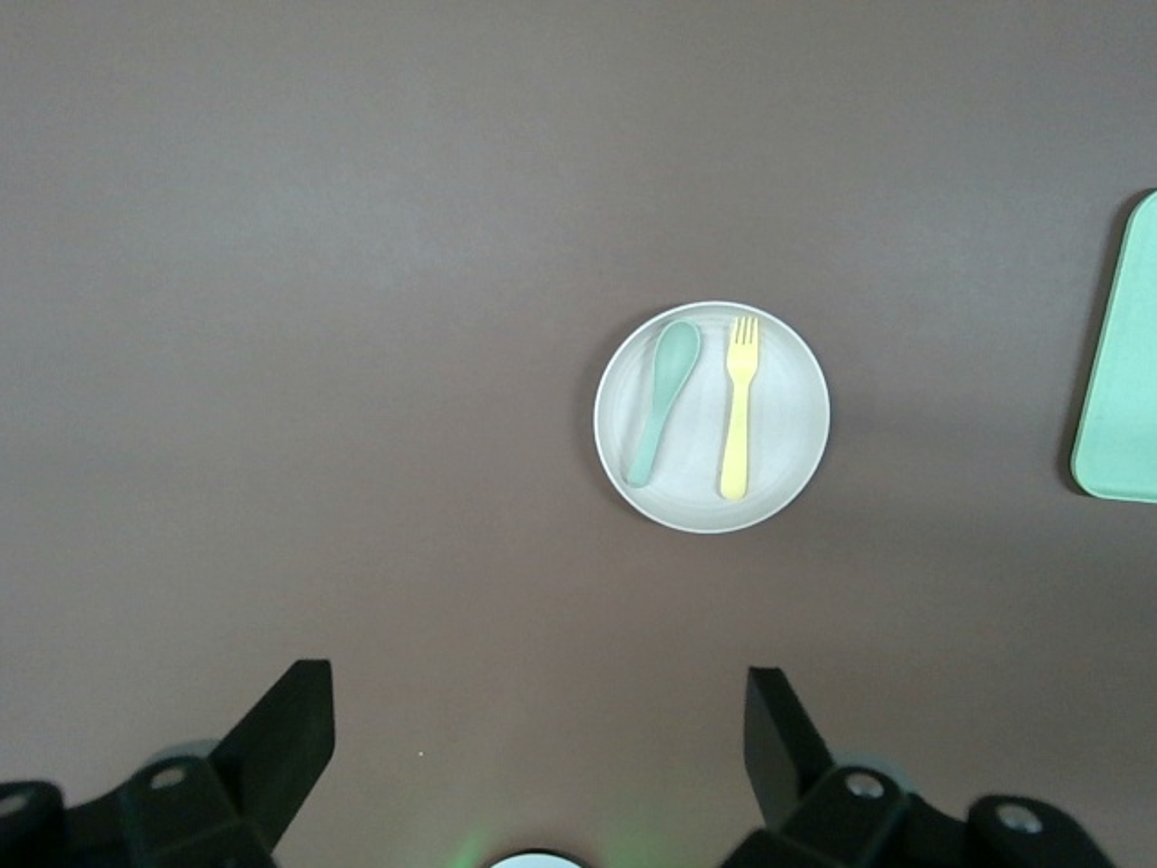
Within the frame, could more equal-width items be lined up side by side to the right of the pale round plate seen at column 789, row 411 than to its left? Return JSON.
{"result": "no"}
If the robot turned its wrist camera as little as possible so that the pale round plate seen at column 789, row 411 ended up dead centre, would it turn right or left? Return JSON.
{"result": "right"}
